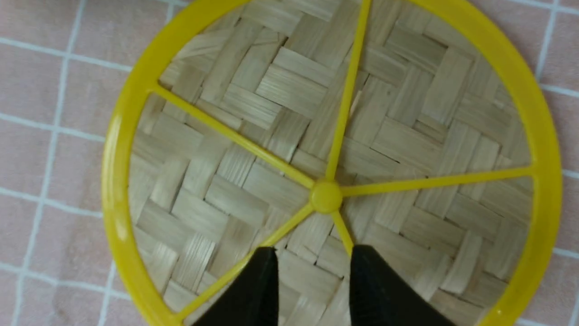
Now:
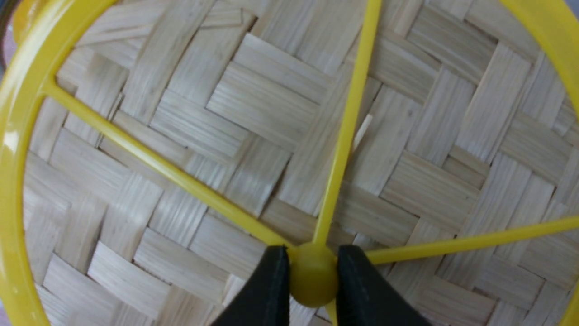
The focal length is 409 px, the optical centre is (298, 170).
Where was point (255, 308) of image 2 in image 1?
on the gripper
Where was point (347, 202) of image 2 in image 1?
moved
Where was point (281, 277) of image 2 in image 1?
on the gripper
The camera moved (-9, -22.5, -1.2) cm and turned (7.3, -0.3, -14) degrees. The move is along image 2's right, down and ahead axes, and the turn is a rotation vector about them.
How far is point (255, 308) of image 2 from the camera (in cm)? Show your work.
Match in image 1: it moves with the camera, so can't triangulate
Estimated depth: about 8.2 cm
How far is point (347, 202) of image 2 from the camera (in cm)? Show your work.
Match in image 1: it moved, so can't triangulate
Estimated depth: about 12.8 cm
